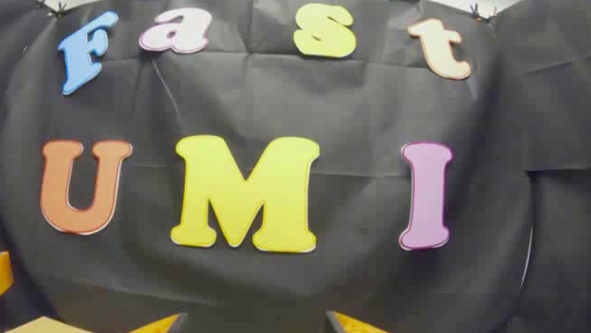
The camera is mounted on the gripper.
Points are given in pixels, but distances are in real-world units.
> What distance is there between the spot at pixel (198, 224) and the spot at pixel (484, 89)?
97.3 centimeters
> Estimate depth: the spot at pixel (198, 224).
65.4 centimeters
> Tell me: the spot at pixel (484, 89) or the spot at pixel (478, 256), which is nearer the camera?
the spot at pixel (478, 256)
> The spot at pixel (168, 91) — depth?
73.3 centimeters
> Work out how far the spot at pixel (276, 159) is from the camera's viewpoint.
70.2 centimeters
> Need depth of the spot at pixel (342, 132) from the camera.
73.7 centimeters
